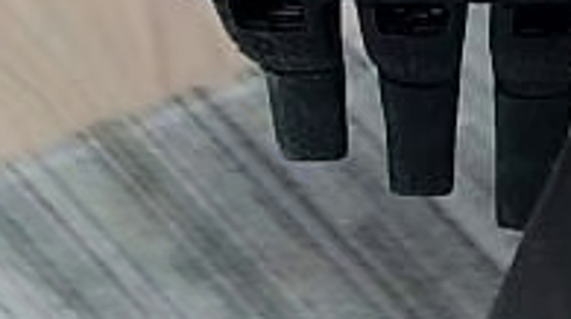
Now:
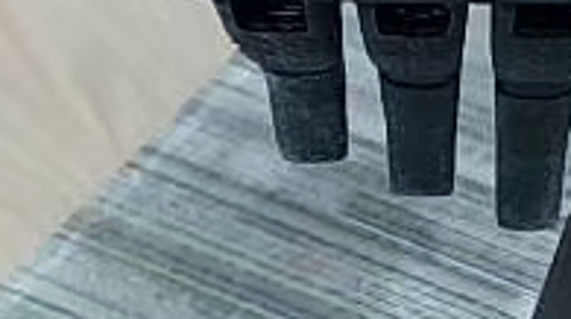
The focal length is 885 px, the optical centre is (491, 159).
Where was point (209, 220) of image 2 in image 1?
[220, 182]
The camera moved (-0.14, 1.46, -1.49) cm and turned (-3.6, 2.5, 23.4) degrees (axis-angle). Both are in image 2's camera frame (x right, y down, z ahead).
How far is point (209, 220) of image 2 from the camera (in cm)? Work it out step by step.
Match in image 1: (220, 182)
Lens distortion: small
Corrected for the turn = (220, 182) rotated by (3.6, -2.5, -23.4) degrees = (200, 243)
Disparity in y = 243 − 220 = 23 px
Pixels from centre = 243 − 159 = 84 px
Depth = (focal length × move down − pixels from centre × move ahead) / disparity = (885 × 1.46 − 84 × (-1.49)) / 23 = (1292.1 − (-125.16)) / 23 = 1417.26 / 23 = 61.6 cm
